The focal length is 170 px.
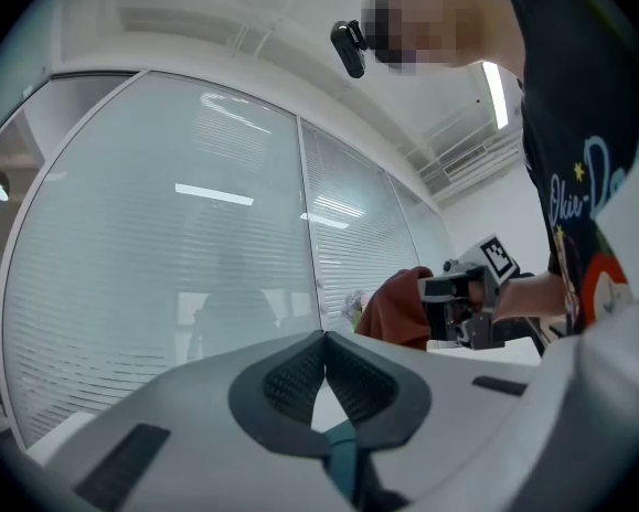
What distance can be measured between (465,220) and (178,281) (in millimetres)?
4245

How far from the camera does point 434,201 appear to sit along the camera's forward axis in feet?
10.108

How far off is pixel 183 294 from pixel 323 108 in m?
2.035

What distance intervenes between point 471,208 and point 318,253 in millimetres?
3884

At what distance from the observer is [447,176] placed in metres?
2.627

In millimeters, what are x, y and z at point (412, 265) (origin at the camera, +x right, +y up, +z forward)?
(752, -82, 1246)

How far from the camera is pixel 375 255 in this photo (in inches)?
38.30

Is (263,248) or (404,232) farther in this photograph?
(404,232)

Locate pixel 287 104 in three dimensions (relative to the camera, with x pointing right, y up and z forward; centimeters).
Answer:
(-27.2, 122.7, 104.8)

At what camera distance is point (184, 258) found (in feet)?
1.359

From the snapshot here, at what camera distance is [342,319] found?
66.0 cm

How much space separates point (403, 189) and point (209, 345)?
2.287 metres

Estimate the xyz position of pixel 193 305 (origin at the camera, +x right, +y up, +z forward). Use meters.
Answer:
(-0.345, -0.137, 0.392)

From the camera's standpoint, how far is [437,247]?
1.955 metres

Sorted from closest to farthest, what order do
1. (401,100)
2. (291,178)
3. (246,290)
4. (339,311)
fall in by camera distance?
(246,290)
(339,311)
(291,178)
(401,100)

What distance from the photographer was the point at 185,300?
0.384 meters

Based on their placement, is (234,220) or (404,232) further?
(404,232)

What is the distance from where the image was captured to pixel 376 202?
1.251 meters

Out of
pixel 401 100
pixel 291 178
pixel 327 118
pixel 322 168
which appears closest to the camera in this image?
pixel 291 178

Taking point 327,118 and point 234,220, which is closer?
point 234,220

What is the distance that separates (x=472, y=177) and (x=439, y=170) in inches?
28.83

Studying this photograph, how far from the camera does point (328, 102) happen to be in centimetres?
161.9

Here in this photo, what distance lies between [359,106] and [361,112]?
0.103 meters
